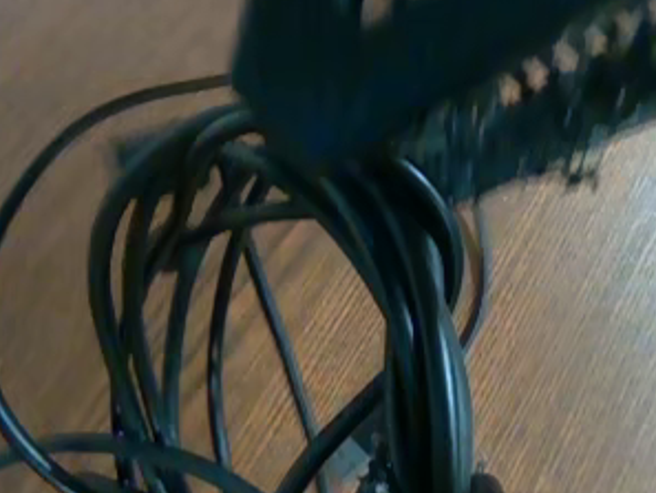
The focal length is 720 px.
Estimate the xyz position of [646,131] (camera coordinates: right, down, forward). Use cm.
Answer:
(13.3, -4.8, 28.4)

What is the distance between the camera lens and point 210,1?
0.31 metres

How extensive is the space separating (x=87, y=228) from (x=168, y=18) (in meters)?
0.10

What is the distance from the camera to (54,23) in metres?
0.31

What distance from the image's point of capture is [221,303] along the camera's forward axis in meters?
0.27

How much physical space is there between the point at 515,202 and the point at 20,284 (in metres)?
0.18

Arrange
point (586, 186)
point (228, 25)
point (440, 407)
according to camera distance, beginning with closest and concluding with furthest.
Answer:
1. point (440, 407)
2. point (586, 186)
3. point (228, 25)

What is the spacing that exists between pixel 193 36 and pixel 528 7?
266 mm

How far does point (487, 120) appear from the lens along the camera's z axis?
10.1cm

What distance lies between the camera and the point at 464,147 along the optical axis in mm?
102

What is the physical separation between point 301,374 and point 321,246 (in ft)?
0.16

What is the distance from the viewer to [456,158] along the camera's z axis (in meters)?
0.10

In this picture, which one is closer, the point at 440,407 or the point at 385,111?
the point at 385,111

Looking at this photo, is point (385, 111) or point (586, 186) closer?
point (385, 111)

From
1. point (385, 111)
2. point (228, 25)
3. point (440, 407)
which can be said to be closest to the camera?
point (385, 111)

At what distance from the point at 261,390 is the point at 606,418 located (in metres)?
0.12

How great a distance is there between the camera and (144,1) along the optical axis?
0.31 m

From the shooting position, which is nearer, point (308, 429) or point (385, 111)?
point (385, 111)

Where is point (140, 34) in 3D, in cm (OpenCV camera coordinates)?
(-7.4, -8.6, 30.8)

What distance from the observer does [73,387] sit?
259mm

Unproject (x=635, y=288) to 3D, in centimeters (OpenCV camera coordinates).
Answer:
(11.8, 1.6, 26.1)

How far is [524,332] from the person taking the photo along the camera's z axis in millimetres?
257

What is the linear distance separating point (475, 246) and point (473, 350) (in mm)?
40
